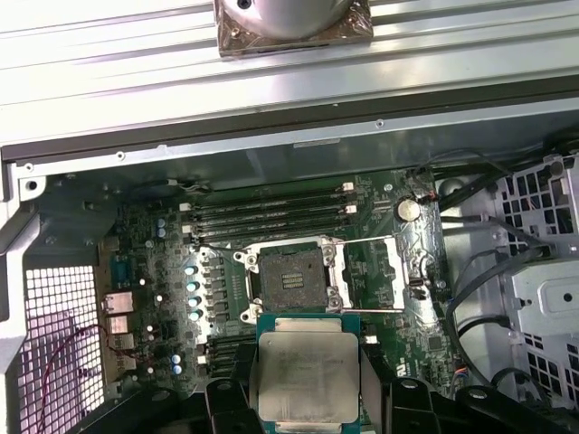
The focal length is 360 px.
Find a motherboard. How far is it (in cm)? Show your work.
Position in the image: (204, 259)
Edges: (112, 283), (446, 283)
Size in the image = 446 − 112 = 334 px
True size ≈ 30.2 cm
Distance from the camera = focal length × true size ÷ size in the image = 360 × 30.2 ÷ 334 = 32.6 cm
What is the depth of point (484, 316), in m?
0.336
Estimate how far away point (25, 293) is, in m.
0.210
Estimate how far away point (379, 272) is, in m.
0.329
